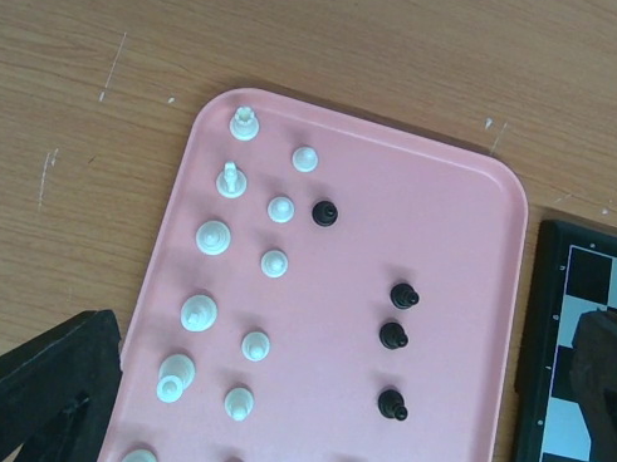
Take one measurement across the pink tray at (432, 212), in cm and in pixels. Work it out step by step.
Physical size ≈ 22.3 cm
Opposite edges: (147, 271), (509, 329)
Size in the image = √((509 − 147)² + (329 − 271)²) = 367 px
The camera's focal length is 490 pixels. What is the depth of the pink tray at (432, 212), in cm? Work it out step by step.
Depth = focal length × physical size / size in the image = 490 × 22.3 / 367 = 29.8 cm
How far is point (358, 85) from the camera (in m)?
0.329
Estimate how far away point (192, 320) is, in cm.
24.9
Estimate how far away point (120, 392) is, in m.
0.262
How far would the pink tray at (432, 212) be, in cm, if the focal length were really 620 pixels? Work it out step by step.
Depth = focal length × physical size / size in the image = 620 × 22.3 / 367 = 37.7 cm
